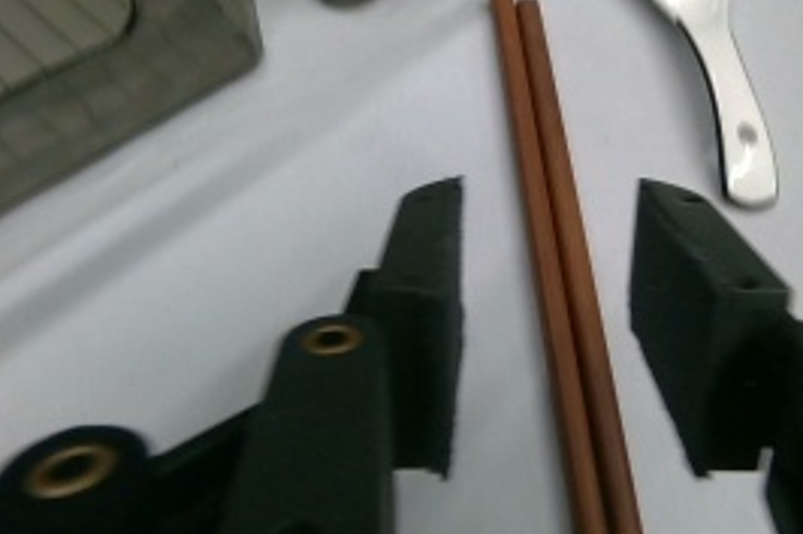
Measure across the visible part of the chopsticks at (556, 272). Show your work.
Real size ≈ 1.4 cm
Opposite edges: (535, 276), (588, 267)
Size in the image = √((588 - 535)² + (276 - 267)²) = 54 px
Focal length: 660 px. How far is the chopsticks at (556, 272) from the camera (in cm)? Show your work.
Depth = focal length × real size / size in the image = 660 × 1.4 / 54 = 17.1 cm
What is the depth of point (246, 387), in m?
0.142
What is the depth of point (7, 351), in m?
0.140
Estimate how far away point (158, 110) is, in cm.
17.5
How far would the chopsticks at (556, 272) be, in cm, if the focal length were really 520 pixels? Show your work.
Depth = focal length × real size / size in the image = 520 × 1.4 / 54 = 13.5 cm
